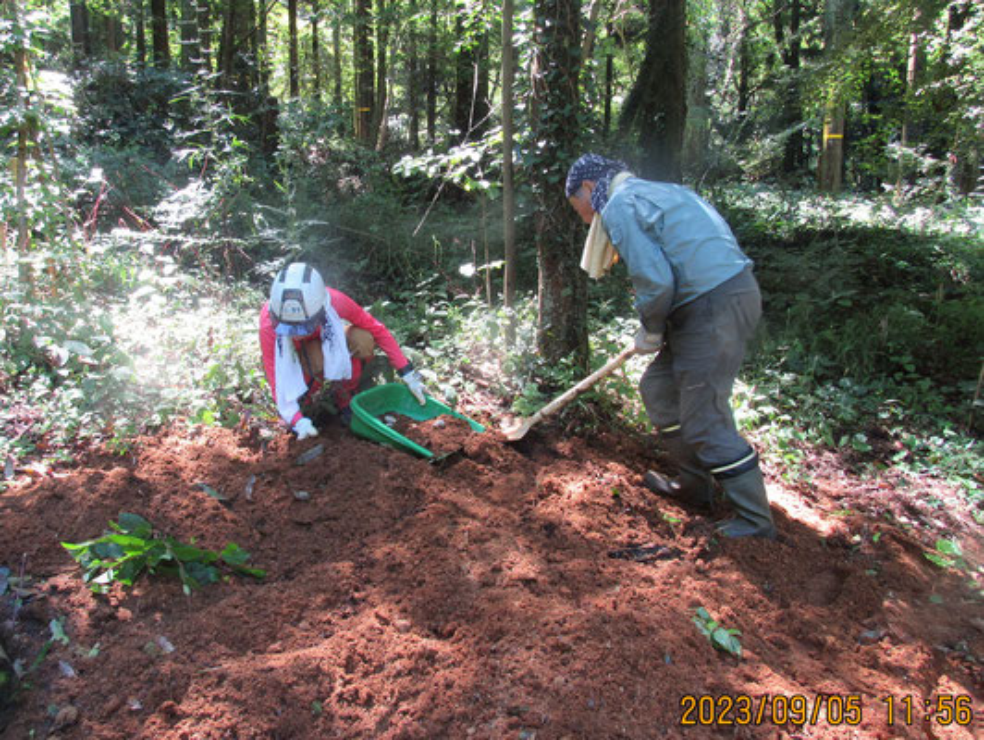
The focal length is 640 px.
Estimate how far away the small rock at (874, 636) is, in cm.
252.3
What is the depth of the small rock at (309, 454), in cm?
352.9
